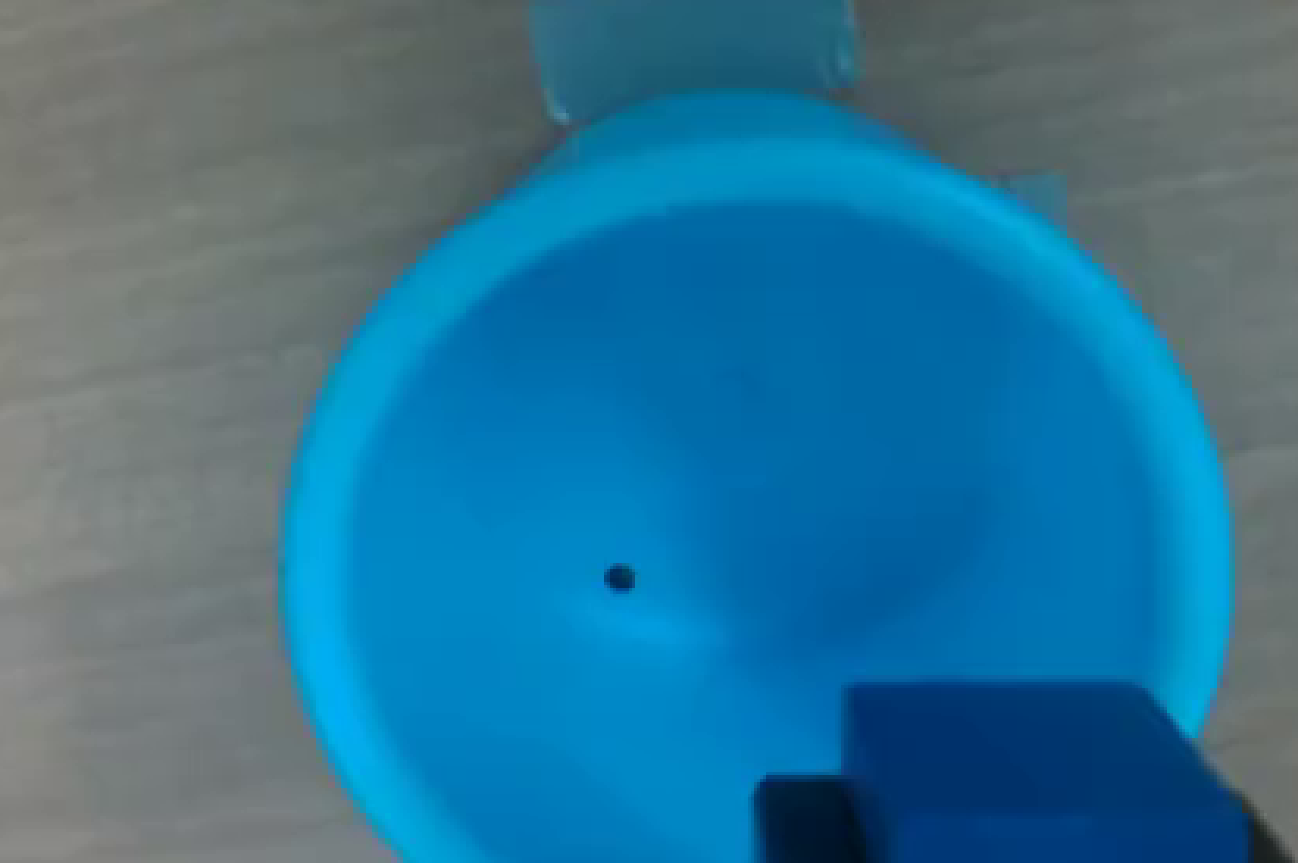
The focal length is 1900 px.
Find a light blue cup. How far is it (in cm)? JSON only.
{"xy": [752, 417], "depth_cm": 27.1}
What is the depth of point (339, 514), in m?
0.207
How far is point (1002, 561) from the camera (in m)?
0.258
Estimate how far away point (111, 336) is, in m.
0.277
